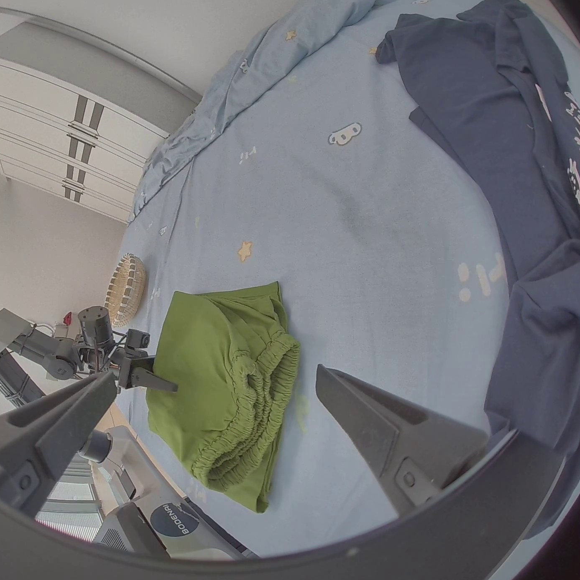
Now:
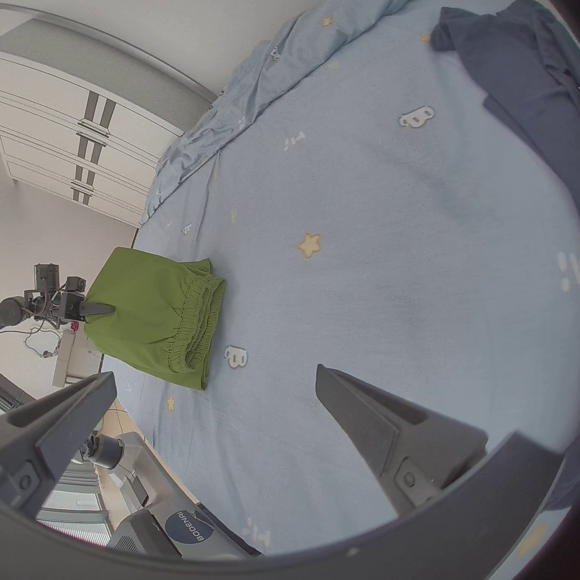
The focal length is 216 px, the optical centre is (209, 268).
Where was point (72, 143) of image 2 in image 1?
[62, 143]
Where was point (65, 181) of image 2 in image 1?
[57, 179]
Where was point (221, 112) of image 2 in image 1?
[196, 121]
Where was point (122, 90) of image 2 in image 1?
[111, 94]
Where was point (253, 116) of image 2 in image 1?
[222, 127]
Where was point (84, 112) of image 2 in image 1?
[74, 114]
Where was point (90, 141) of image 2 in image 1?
[81, 142]
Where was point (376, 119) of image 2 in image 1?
[312, 136]
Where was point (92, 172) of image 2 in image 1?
[82, 171]
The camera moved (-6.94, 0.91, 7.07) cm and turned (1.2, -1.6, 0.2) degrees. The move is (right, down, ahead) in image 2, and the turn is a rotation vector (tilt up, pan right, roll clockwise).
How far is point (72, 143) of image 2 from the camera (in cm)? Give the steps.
Match in image 1: (62, 143)
Lens distortion: too large to triangulate
Estimated depth: about 137.6 cm
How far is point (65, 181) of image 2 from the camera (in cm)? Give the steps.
Match in image 1: (57, 179)
Lens distortion: too large to triangulate
Estimated depth: about 185.3 cm
